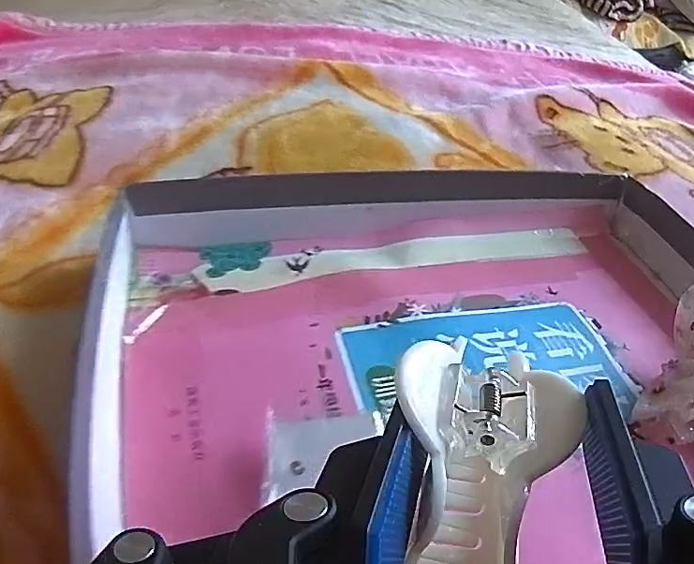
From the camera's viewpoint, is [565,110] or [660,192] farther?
[565,110]

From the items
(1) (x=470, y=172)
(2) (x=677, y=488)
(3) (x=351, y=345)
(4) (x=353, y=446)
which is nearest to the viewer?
(2) (x=677, y=488)

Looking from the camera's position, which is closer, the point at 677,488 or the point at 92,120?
the point at 677,488

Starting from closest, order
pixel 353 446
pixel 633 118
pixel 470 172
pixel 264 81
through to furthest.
pixel 353 446 → pixel 470 172 → pixel 264 81 → pixel 633 118

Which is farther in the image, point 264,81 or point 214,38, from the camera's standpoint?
point 214,38

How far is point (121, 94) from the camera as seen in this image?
1.455 feet

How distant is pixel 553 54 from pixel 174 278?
62.7 cm

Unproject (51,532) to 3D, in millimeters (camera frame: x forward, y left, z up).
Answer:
(167, 108, -84)

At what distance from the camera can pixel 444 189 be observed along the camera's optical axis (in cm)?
31.3

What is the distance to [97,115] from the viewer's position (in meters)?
0.41

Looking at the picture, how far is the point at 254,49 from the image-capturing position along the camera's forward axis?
1.815 feet

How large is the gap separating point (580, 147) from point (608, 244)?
15.2 centimetres

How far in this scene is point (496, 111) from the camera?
49.0 centimetres

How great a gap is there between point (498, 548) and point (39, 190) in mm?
339

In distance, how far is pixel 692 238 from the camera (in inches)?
11.22

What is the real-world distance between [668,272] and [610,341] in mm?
81

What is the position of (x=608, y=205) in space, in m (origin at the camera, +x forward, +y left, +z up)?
(0.337, -0.164, 0.049)

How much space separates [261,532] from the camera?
77 mm

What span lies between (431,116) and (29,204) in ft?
1.05

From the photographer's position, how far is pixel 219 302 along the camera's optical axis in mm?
264

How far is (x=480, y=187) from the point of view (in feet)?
1.04

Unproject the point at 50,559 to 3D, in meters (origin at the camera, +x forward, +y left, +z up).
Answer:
(0.160, 0.106, -0.090)

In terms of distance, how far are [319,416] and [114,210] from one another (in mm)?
133
